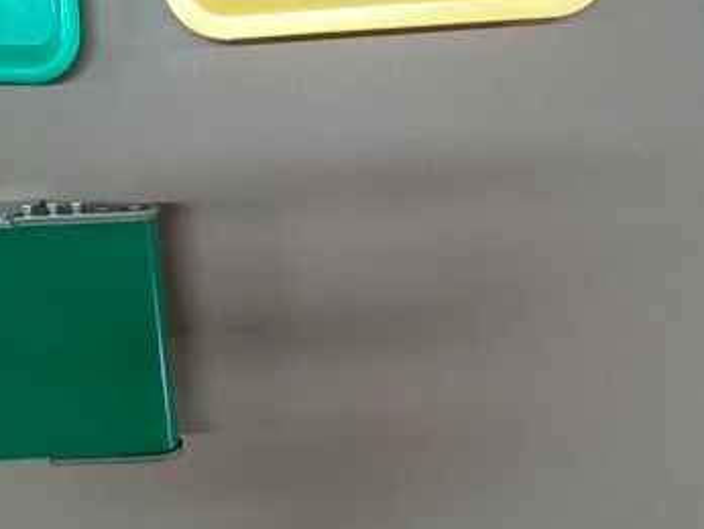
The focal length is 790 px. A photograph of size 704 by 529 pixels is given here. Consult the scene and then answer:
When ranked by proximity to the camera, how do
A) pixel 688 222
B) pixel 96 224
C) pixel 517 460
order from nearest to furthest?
pixel 96 224
pixel 688 222
pixel 517 460

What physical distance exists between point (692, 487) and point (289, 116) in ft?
1.326

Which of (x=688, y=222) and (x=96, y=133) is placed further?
(x=688, y=222)

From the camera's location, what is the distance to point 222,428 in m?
0.557

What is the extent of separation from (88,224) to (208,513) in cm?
25.0

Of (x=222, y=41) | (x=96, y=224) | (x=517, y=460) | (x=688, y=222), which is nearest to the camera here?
(x=96, y=224)

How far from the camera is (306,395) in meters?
0.554

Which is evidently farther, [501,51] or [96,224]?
[501,51]

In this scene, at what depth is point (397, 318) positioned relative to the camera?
0.543 meters

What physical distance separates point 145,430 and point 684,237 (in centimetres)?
37.7

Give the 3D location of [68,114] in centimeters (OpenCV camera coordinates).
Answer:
(-18.0, -9.4, 49.1)

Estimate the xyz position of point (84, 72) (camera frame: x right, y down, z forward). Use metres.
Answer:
(-0.167, -0.119, 0.485)

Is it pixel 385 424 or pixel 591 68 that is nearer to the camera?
pixel 591 68

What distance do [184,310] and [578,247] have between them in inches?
10.60

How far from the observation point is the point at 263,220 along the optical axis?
51.8 cm

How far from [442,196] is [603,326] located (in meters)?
0.148

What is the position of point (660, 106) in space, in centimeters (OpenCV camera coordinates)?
(19.6, -10.0, 51.4)

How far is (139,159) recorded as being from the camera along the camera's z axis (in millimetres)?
502

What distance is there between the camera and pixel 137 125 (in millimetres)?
496

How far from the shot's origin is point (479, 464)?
0.578m

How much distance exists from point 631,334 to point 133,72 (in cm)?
37.8

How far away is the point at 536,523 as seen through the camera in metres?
0.595

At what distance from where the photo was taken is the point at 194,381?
54.5 cm
